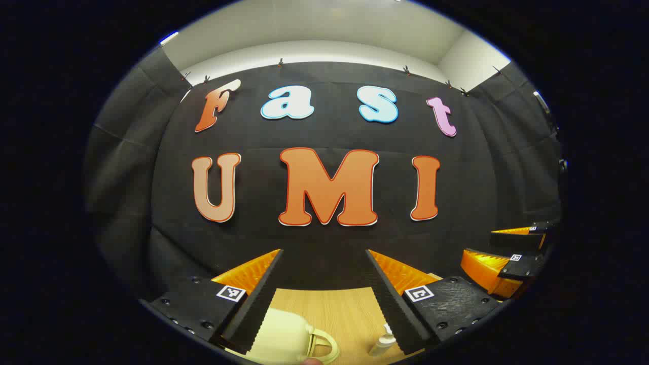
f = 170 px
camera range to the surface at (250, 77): 49.9 centimetres
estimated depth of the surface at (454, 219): 47.8 centimetres
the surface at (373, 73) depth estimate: 51.1 centimetres
